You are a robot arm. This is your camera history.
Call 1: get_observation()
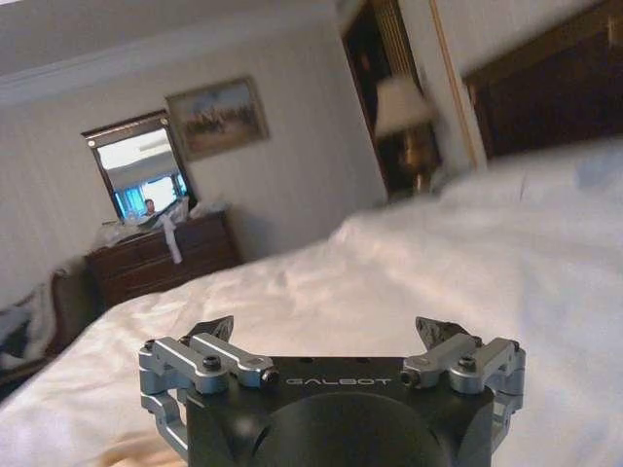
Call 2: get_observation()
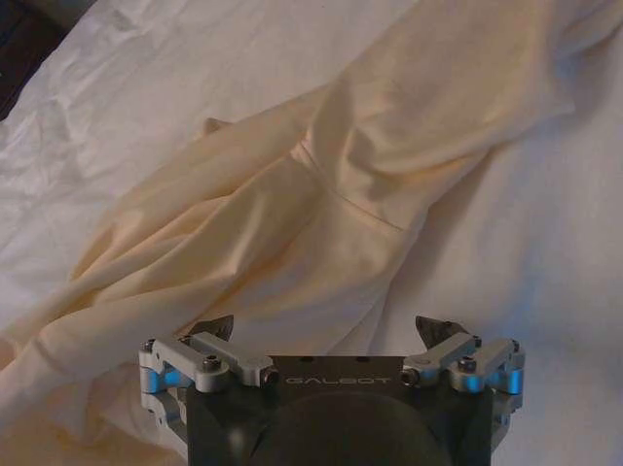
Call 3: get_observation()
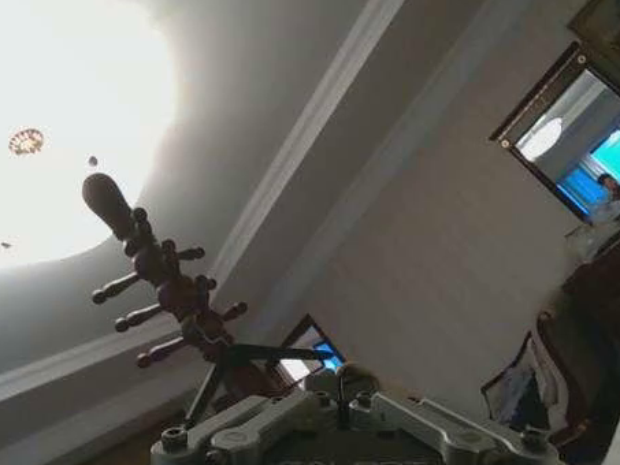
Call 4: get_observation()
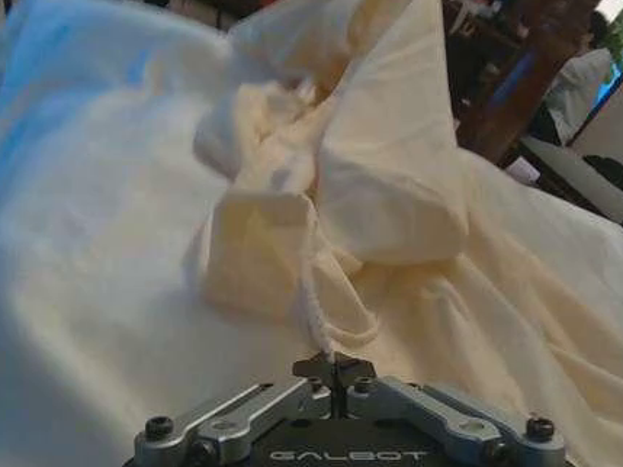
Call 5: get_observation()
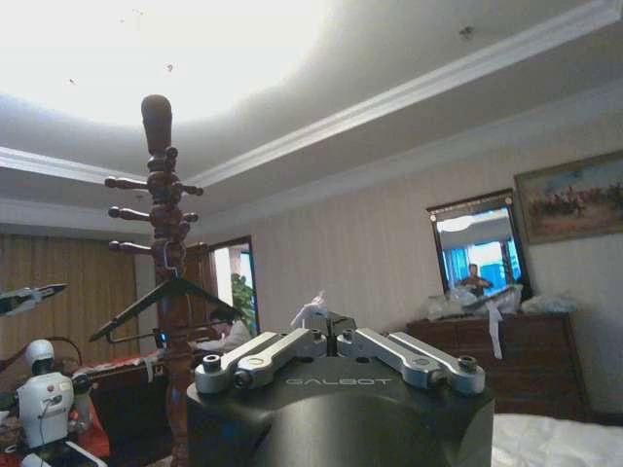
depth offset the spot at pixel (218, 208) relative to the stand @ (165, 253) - 4.1 meters
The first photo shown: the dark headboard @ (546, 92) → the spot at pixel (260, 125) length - 2.5 meters
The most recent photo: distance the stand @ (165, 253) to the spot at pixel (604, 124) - 3.4 meters
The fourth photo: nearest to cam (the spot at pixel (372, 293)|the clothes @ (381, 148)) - The spot at pixel (372, 293)
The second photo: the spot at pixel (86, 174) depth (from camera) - 0.6 meters
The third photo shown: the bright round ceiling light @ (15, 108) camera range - 1.9 meters
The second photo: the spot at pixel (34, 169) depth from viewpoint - 0.8 meters
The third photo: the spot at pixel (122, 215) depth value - 1.2 meters
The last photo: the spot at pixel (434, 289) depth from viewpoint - 3.6 meters
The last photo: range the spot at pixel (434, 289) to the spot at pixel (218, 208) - 2.9 meters
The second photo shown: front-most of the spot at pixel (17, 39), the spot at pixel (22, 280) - The spot at pixel (22, 280)
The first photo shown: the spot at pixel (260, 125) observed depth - 3.6 meters
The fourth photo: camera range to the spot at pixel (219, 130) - 0.4 meters
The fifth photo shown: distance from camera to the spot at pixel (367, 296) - 4.0 meters
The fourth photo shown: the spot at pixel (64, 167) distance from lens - 0.3 meters
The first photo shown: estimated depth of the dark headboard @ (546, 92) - 1.6 meters
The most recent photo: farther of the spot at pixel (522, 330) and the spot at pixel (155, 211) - The spot at pixel (522, 330)
